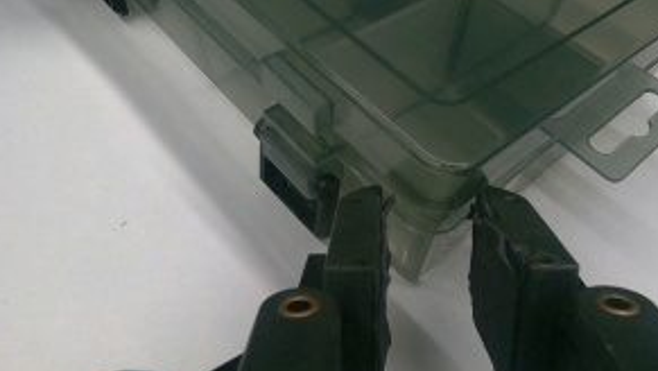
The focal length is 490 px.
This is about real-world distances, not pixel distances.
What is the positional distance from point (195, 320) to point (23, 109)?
0.093 meters

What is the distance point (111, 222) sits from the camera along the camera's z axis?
5.58 inches

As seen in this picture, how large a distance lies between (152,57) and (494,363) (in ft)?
0.503

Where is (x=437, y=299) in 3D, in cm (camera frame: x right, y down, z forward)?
(2.9, 3.0, 12.7)

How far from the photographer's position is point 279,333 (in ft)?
0.209

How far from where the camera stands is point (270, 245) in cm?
13.7

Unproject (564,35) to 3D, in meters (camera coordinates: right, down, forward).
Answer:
(0.057, -0.037, 0.114)

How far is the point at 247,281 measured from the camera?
0.131 m

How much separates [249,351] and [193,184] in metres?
0.095

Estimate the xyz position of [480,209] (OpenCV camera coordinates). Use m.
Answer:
(0.028, 0.004, 0.089)

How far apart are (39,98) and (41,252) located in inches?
2.28

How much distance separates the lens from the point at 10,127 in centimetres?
16.1

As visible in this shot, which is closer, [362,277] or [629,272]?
[362,277]

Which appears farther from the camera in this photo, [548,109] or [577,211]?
[577,211]

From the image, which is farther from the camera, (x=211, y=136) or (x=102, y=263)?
(x=211, y=136)

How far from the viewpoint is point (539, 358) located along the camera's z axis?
72 millimetres

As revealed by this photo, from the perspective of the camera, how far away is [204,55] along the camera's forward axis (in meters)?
0.160

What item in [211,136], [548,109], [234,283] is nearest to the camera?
[548,109]

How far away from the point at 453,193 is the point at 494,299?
0.020m

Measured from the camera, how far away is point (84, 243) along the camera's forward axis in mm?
138

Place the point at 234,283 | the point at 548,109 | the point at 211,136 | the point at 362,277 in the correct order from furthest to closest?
the point at 211,136 > the point at 234,283 > the point at 548,109 > the point at 362,277

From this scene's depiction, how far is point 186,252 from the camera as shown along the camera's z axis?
0.136 m

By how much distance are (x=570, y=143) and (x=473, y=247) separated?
0.101ft
